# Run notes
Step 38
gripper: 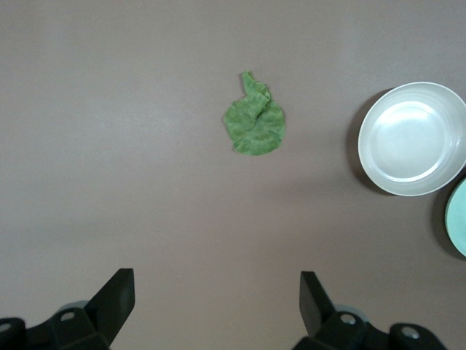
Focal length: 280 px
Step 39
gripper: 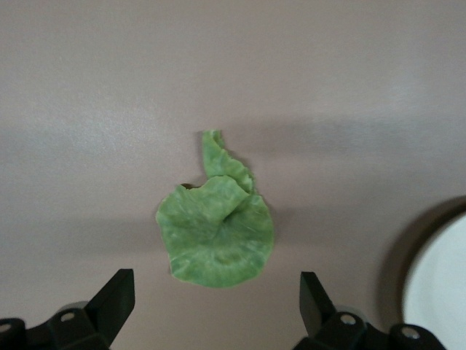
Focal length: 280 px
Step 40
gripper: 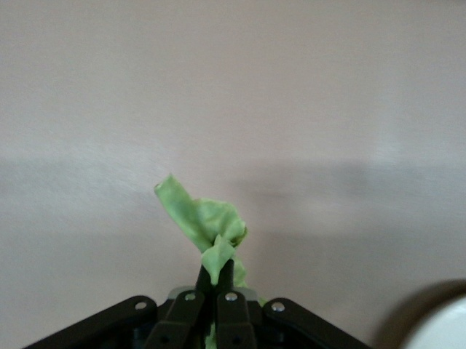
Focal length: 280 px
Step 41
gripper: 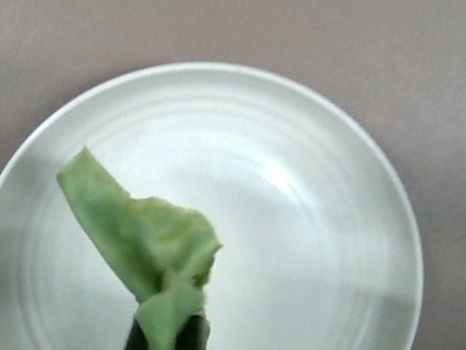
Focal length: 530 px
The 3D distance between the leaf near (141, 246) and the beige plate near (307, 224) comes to 121 millimeters.
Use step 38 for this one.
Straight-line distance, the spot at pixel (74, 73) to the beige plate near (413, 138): 622 millimeters.
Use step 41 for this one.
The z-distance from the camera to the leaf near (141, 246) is 145 millimeters.
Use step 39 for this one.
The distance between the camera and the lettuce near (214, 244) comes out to 265 millimeters.
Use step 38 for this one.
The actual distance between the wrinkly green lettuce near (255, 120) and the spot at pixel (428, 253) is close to 423 millimeters.
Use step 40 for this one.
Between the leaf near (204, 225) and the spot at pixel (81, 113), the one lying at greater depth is the spot at pixel (81, 113).
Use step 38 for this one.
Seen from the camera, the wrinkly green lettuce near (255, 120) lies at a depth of 508 millimeters.
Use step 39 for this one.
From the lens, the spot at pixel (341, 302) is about 284 millimeters away.
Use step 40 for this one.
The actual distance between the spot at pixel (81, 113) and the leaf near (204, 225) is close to 181 millimeters.
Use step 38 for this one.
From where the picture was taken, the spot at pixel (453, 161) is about 499 millimeters away.
